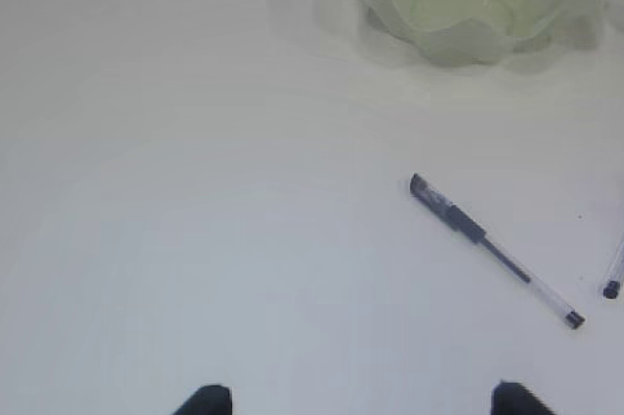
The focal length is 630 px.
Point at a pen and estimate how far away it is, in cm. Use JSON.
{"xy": [423, 192], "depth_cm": 44.4}
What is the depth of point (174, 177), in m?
0.457
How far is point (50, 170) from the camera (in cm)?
45.9
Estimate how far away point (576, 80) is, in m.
0.524
